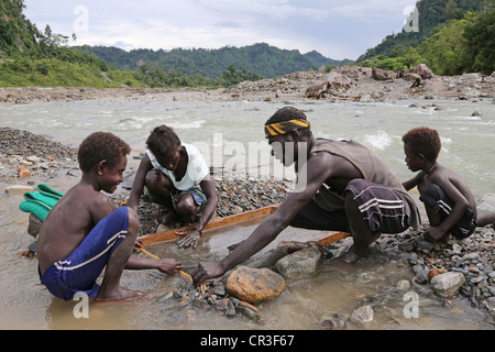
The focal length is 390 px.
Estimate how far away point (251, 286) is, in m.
2.31
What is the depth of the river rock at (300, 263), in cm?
258.4
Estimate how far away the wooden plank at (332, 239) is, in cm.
308.4
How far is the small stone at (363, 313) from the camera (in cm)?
207.4
